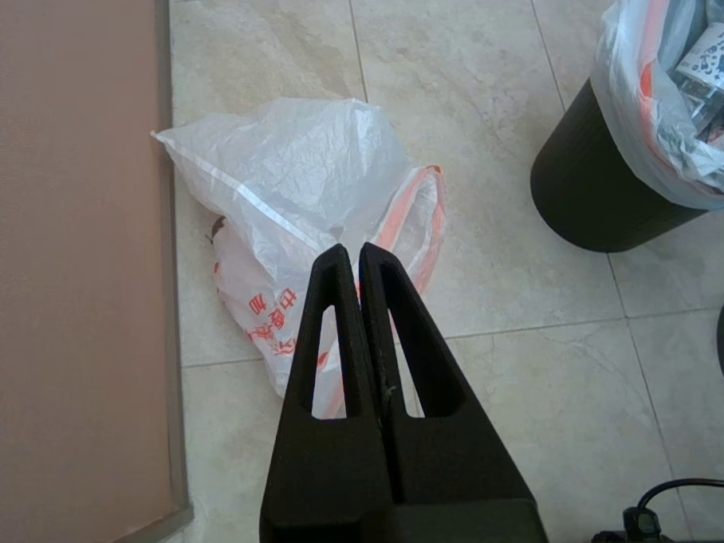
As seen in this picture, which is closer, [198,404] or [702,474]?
[198,404]

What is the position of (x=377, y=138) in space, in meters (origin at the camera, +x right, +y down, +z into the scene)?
(0.016, -0.157, 0.624)

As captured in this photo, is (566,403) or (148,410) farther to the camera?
(566,403)

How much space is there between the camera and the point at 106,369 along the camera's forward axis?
0.435 metres

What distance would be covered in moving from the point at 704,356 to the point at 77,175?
2.595ft

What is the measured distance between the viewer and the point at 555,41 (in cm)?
91.1

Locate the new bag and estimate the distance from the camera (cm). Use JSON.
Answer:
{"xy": [296, 190], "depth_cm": 56.8}

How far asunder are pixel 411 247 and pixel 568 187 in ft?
0.707

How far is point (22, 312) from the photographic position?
0.332m

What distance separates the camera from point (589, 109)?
619 mm

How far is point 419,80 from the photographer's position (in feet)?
2.800

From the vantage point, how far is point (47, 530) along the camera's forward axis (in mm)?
333

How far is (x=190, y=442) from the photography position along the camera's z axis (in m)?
0.602

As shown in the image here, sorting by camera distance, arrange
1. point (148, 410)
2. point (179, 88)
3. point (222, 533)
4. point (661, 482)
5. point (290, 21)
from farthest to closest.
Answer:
point (290, 21) > point (179, 88) > point (661, 482) > point (222, 533) > point (148, 410)

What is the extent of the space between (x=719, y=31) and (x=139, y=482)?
739 millimetres

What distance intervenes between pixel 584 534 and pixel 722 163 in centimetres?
44.6

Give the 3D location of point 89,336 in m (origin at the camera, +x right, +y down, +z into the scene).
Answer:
(-0.229, 0.055, 0.415)

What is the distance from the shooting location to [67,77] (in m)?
0.441

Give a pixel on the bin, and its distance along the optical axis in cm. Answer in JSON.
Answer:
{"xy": [587, 201], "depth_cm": 69.3}
